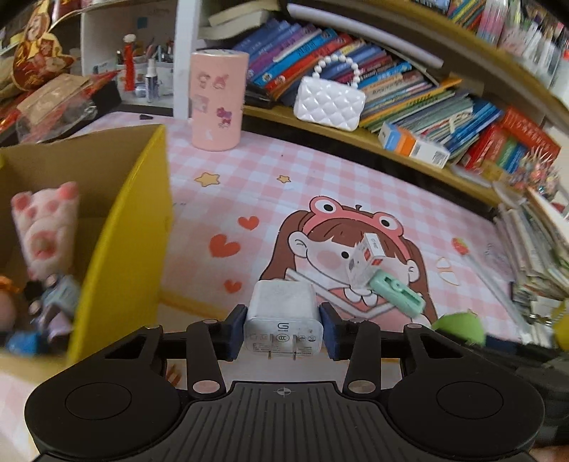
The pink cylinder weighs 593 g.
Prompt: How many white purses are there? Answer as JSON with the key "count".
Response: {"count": 1}

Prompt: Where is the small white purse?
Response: The white purse is on the shelf, in front of the row of books.

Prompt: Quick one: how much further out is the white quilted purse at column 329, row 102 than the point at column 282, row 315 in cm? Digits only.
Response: 30.5

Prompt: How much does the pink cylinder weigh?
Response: 593 g

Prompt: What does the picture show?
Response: A black gripper is over a pink desk mat with a cartoon character on it, with a yellow box of items on the left and a shelf of books behind.

